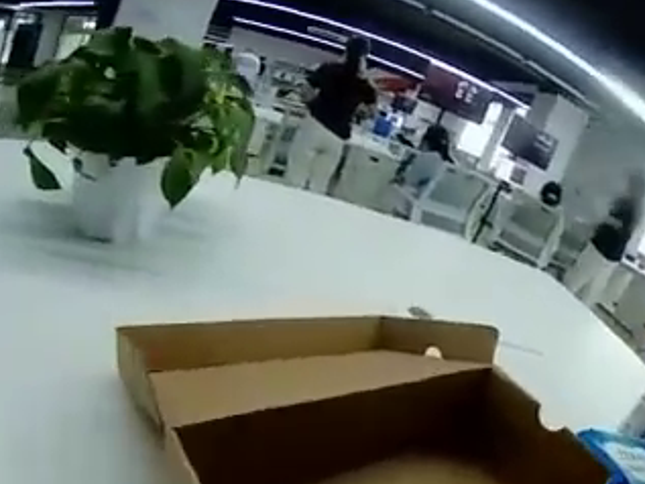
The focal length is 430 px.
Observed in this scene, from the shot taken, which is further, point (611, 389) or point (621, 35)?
point (621, 35)

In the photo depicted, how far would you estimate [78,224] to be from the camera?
0.560 m

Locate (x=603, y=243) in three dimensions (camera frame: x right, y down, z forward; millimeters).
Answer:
(2119, -98, 2795)

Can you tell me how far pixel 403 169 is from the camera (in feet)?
9.833

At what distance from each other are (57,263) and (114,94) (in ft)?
0.694

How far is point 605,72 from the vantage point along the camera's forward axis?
3.565 meters

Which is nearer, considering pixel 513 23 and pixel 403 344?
pixel 403 344

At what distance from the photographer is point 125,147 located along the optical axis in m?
0.472

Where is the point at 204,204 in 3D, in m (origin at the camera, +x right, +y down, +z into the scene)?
(-0.225, -0.078, 0.803)

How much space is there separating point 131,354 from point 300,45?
6054 mm

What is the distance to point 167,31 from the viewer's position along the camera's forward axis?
4472mm

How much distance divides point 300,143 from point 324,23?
3.586m

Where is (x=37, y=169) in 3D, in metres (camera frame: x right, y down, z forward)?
(-0.420, -0.133, 0.531)

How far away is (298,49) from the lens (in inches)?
221.77

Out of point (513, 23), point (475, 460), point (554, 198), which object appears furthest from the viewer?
point (513, 23)

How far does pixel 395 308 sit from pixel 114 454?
452 mm

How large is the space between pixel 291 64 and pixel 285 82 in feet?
1.399

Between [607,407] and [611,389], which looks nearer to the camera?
[607,407]

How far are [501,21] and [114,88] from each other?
461.6cm

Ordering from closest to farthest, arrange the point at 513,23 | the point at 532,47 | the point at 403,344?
the point at 403,344
the point at 513,23
the point at 532,47

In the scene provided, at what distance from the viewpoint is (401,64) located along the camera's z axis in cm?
560.9

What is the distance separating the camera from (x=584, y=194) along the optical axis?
4.703 meters

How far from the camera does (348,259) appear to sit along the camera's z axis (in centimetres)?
75.5
